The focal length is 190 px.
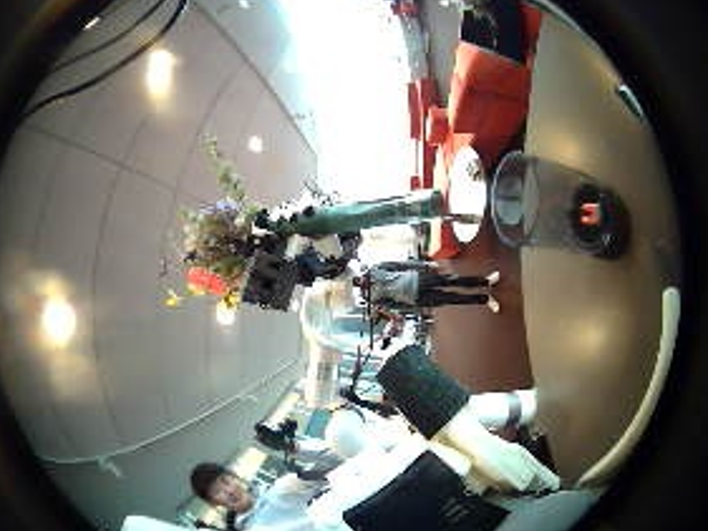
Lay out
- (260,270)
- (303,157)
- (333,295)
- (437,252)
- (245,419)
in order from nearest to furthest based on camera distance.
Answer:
1. (260,270)
2. (333,295)
3. (245,419)
4. (437,252)
5. (303,157)

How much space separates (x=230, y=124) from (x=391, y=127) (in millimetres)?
3622

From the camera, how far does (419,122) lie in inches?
136.91

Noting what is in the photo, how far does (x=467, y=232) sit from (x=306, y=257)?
1.805m

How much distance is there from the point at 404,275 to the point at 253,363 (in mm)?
2230

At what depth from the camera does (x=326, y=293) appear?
0.519 meters

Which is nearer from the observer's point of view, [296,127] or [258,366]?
[258,366]

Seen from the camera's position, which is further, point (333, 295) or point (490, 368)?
point (490, 368)

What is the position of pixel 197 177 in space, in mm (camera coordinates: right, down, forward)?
(-1462, -866, 1349)

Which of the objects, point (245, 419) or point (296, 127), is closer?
point (245, 419)

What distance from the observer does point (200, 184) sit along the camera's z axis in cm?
138.6

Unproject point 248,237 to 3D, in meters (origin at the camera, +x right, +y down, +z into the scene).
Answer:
(-0.172, -0.047, 0.281)

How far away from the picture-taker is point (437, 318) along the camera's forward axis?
12.358ft

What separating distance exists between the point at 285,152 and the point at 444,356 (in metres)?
4.613

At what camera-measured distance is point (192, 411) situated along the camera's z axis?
3.560 ft

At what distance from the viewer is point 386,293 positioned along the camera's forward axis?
187.2 cm

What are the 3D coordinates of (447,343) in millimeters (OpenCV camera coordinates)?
(1606, 1303, 2948)

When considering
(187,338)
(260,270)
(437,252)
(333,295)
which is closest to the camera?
(260,270)

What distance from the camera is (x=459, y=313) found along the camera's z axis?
2615 millimetres

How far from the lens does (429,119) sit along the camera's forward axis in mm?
1829

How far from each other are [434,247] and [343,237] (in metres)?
2.815

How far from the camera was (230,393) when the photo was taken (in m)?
1.648

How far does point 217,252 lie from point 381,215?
26.6cm
